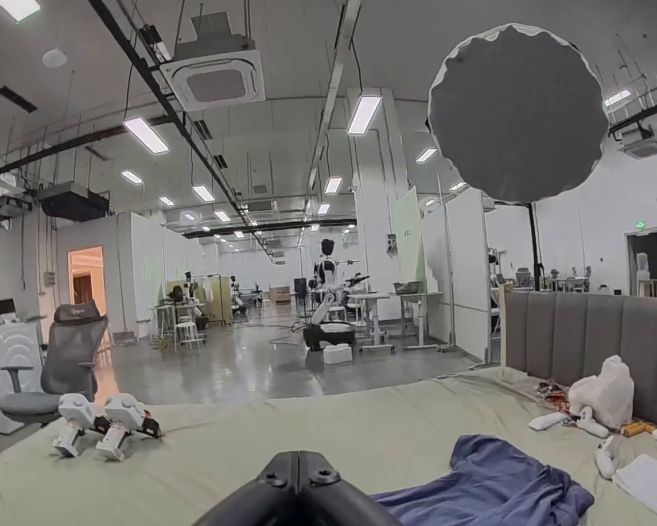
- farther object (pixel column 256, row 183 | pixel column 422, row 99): pixel column 256, row 183
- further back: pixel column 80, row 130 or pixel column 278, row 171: pixel column 278, row 171
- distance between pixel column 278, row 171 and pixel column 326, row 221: 216 cm
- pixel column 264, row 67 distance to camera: 550 cm
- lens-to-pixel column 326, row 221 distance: 784 cm
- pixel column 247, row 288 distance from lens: 773 cm
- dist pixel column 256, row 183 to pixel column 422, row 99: 479 cm
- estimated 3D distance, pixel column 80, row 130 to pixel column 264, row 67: 410 cm
